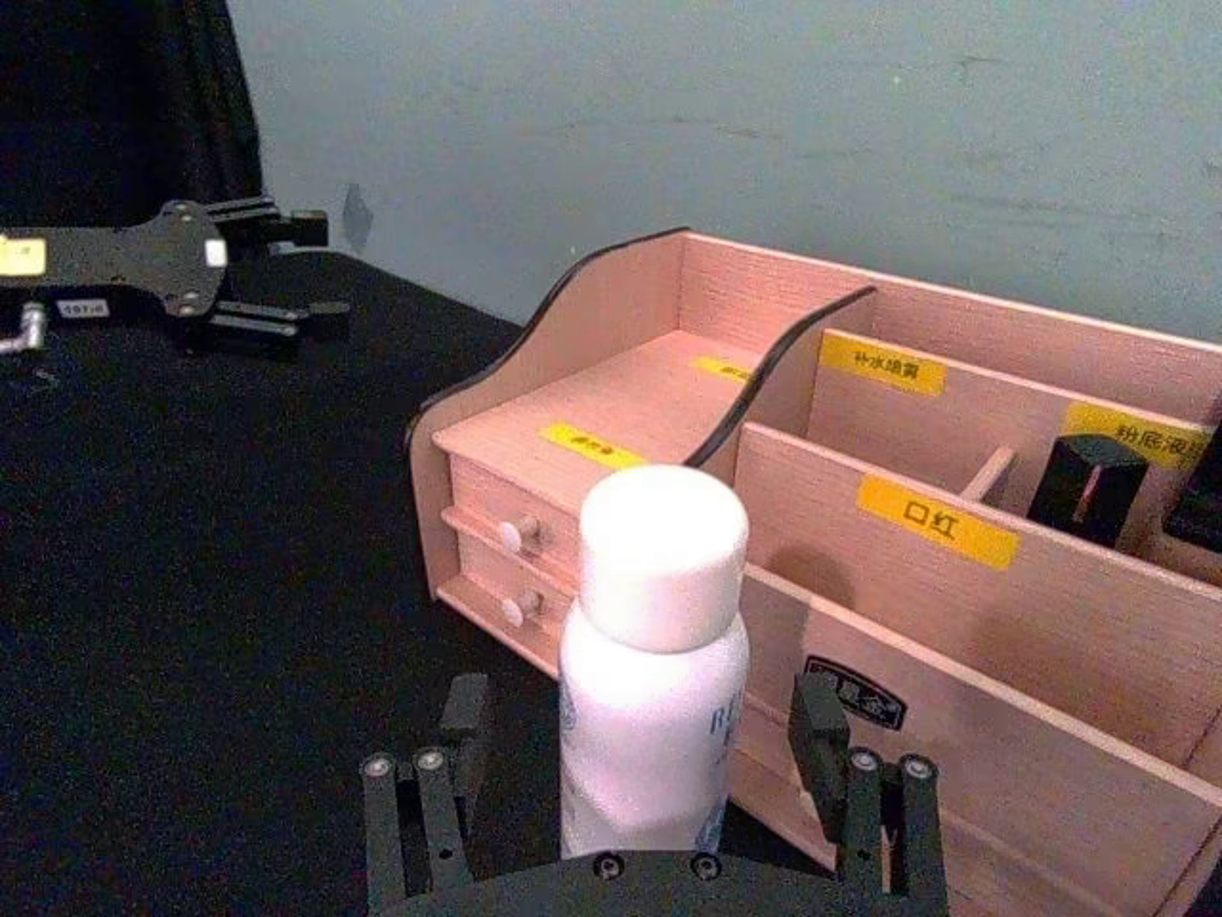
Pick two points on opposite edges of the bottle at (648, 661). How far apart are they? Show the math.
Actual span ≈ 4.2 cm
Opposite edges: (560, 661), (749, 661)
Apparent span = 749 − 560 = 189 px
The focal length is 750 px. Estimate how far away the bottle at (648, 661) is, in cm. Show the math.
Depth = focal length × actual span ÷ apparent span = 750 × 4.2 ÷ 189 = 16.7 cm
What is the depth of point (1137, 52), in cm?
30.6
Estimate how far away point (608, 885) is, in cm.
10.0
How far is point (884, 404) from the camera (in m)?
0.300
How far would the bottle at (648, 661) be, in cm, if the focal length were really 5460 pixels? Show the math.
Depth = focal length × actual span ÷ apparent span = 5460 × 4.2 ÷ 189 = 121.3 cm
